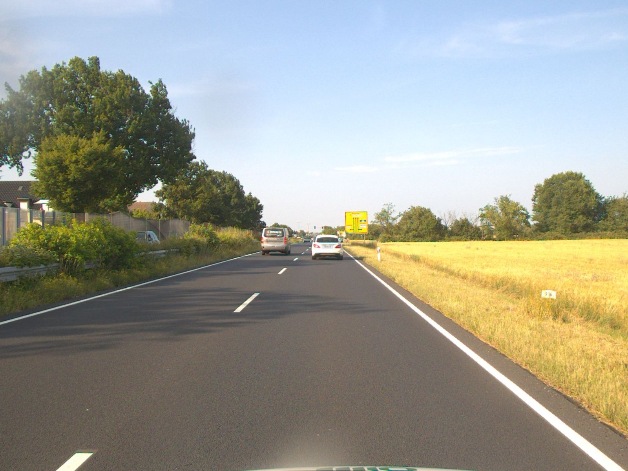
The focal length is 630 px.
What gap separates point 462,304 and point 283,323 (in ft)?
13.6

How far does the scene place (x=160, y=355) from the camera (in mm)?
8034

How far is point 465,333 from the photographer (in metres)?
9.94

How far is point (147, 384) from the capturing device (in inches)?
255

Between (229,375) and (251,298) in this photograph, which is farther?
(251,298)

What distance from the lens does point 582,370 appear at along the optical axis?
682cm

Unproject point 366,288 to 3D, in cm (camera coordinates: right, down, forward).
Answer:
(150, 144, 1818)

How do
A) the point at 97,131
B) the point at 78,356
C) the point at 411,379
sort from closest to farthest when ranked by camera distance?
the point at 411,379 < the point at 78,356 < the point at 97,131

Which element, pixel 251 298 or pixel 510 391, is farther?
pixel 251 298

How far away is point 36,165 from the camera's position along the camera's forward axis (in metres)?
60.8

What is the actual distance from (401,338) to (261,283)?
10244 mm

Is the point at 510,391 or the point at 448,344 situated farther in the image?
the point at 448,344

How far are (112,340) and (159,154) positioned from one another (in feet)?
220

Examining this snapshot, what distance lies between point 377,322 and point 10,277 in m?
8.49

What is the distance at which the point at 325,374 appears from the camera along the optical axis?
6.85m

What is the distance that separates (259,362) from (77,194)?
188 ft

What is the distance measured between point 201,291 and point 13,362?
32.0 ft

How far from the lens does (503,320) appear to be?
11098 mm

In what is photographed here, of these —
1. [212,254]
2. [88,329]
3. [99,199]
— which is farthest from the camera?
[99,199]

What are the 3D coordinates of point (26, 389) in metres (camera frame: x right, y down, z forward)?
(-2.78, 1.42, 6.22)

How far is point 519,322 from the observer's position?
1108cm

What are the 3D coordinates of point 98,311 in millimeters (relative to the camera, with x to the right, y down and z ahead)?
(-4160, 1407, 12389)

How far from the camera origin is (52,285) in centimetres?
1436
